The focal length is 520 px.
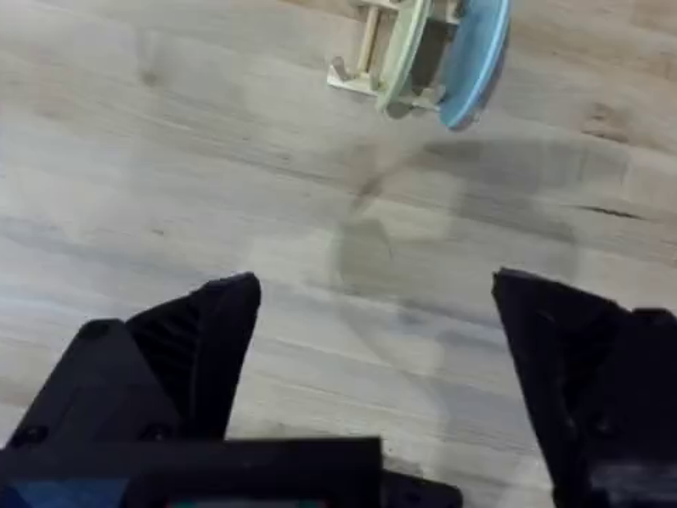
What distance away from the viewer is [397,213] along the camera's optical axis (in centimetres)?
44.1

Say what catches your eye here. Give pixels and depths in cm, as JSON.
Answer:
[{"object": "pale blue plate", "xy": [476, 57], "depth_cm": 32.7}, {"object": "rack", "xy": [374, 51], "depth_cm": 41.5}]

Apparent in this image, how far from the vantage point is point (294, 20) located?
0.424 meters

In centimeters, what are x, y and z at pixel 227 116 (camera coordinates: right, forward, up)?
(-9.3, 44.2, 11.6)

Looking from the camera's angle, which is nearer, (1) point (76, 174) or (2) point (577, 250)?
(2) point (577, 250)

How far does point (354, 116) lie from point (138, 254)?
225mm

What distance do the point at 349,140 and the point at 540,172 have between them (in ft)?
0.538

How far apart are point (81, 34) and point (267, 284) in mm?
260

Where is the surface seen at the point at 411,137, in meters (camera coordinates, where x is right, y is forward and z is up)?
(0.061, 0.430, 0.098)

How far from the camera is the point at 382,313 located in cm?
45.5

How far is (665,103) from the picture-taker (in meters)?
0.406

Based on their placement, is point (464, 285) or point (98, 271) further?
point (98, 271)

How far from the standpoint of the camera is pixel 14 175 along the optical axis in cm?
46.7

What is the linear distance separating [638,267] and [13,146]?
0.549 m

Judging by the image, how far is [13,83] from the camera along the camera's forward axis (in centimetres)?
45.5

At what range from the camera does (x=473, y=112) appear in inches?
16.60

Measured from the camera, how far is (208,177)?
45.1 cm
